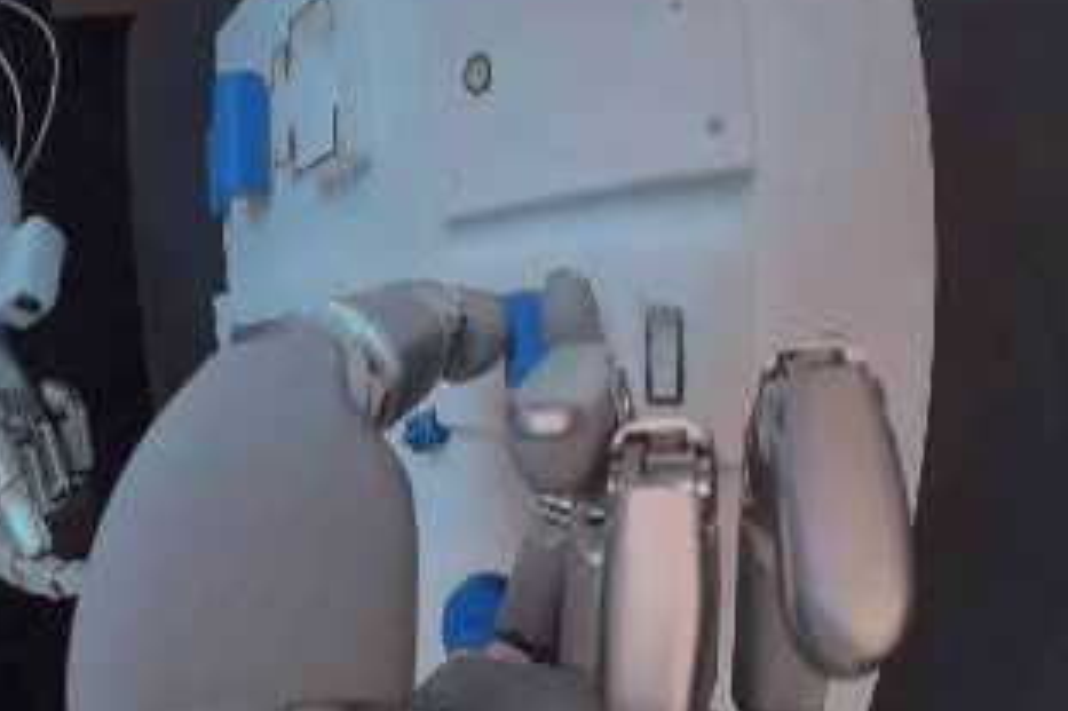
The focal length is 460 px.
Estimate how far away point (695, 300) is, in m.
0.125
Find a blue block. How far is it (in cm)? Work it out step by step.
Position in the image: (242, 111)
Endpoints: (238, 73), (238, 197)
Size in pixels = 197 - 73 = 124 px
Real size ≈ 6.1 cm
Depth = focal length * real size / size in pixels = 460 * 6.1 / 124 = 22.6 cm
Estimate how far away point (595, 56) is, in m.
0.126
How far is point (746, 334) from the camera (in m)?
0.118
